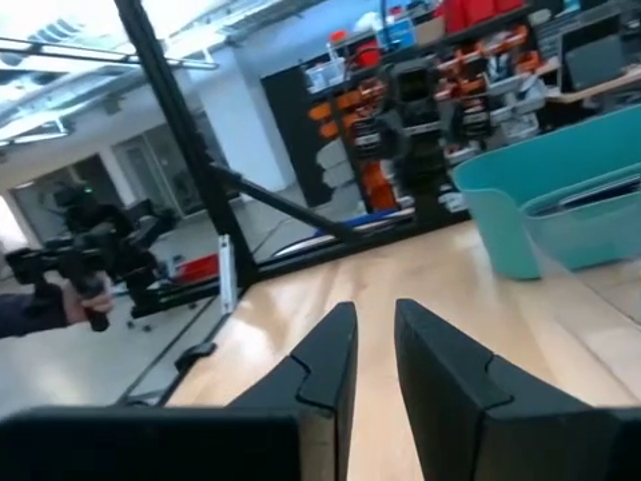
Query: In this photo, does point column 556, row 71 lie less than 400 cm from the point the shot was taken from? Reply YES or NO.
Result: YES
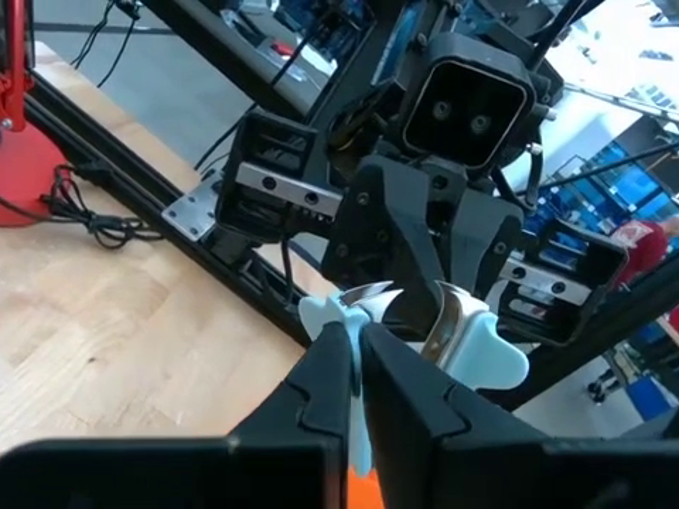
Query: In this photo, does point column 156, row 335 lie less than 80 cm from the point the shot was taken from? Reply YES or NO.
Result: YES
